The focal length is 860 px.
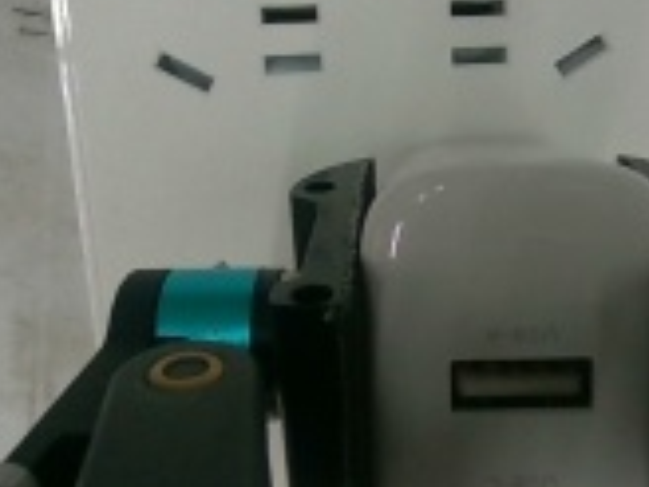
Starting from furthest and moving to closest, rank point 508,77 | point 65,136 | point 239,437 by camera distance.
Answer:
point 65,136
point 508,77
point 239,437

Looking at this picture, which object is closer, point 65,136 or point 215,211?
point 215,211

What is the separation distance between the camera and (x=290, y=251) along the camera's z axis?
12.0 cm

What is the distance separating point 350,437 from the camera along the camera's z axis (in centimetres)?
8.5

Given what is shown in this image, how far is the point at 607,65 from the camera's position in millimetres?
117

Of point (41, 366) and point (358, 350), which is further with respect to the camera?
point (41, 366)

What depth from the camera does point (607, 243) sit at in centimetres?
8.5

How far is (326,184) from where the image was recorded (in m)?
0.118

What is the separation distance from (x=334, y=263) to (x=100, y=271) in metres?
0.047

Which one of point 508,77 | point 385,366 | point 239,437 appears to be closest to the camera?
point 239,437

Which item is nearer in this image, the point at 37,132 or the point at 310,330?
the point at 310,330

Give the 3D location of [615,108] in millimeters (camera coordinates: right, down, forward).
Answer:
(41, -19, 118)

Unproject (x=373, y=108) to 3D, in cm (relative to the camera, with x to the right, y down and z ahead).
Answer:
(0.7, -1.8, 11.8)

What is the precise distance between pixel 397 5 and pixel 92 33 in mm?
40

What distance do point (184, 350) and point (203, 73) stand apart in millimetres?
49

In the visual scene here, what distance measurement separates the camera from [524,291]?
86mm

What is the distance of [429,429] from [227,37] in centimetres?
5.9

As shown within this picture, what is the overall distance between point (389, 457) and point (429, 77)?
0.173 ft

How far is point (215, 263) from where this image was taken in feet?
0.401

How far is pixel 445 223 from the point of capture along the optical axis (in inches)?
3.40

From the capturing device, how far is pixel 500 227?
8.6 cm

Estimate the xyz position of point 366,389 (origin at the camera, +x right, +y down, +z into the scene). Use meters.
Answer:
(0.005, 0.016, 0.092)
